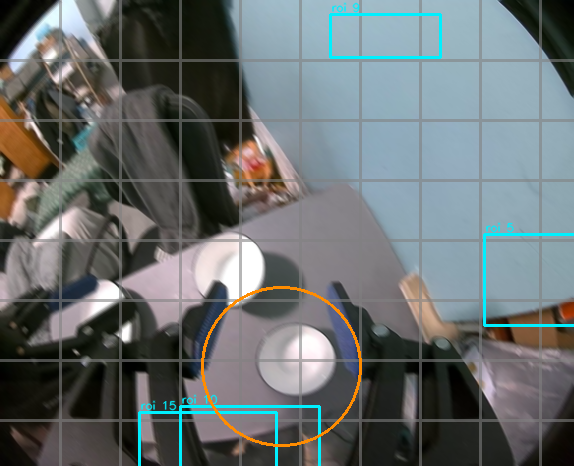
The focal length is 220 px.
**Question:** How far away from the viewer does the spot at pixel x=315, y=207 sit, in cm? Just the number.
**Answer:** 40.0

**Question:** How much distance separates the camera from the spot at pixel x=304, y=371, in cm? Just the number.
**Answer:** 29.0

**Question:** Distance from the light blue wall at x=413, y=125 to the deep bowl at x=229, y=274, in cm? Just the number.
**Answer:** 33.3

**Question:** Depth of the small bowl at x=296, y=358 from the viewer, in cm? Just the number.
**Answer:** 30.2

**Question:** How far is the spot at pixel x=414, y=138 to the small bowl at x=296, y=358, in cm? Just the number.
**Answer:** 34.3

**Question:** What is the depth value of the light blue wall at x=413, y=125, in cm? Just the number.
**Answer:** 19.3

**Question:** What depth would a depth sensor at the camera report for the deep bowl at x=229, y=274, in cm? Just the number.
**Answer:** 34.7

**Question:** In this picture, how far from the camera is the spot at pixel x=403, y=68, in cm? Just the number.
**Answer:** 15.3

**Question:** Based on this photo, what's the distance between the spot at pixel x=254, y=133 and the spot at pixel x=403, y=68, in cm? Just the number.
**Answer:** 96.9

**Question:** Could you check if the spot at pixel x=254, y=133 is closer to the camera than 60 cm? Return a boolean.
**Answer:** false

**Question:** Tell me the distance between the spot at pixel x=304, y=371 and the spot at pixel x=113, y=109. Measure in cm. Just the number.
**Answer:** 60.4

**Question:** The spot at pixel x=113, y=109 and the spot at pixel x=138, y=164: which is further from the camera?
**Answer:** spot at pixel x=138, y=164

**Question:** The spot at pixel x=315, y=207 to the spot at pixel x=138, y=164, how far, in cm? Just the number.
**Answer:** 39.8

